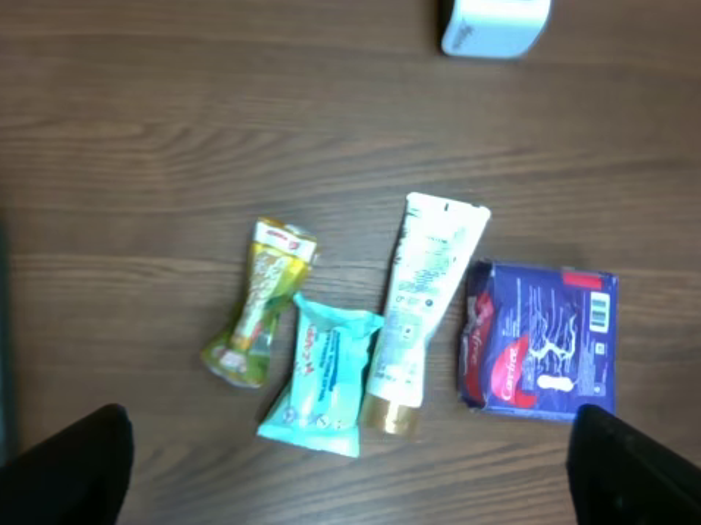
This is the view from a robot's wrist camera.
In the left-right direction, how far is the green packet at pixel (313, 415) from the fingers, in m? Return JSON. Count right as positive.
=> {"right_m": -0.024}
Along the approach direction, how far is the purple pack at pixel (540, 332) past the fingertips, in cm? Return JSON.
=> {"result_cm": 25.3}
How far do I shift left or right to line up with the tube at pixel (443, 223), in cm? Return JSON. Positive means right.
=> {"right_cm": 9.2}
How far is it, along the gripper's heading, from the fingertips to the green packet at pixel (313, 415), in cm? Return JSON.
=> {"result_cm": 22.4}
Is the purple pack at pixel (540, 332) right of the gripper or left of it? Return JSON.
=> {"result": "right"}
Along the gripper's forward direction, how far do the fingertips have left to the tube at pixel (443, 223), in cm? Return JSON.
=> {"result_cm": 33.4}
